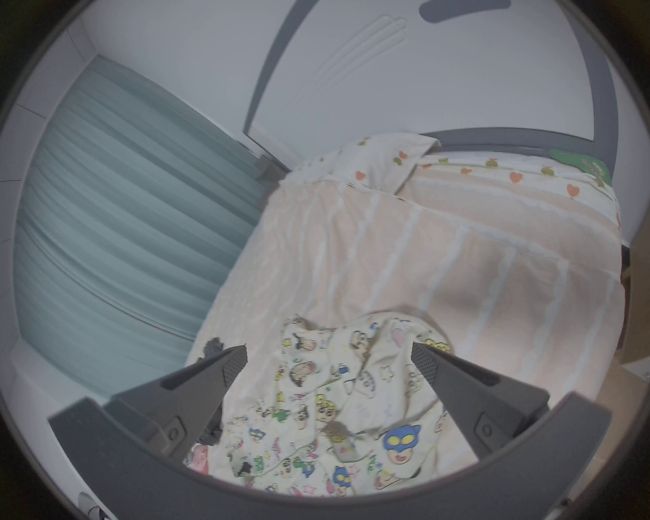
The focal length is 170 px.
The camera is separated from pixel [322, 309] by 13.4 inches.
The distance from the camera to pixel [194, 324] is 53.1 inches.
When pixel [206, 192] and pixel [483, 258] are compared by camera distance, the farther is pixel [206, 192].
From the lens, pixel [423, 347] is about 3.1 inches away.
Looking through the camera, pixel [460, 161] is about 10.4 inches away.
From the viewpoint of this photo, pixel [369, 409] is 7.6 inches away.
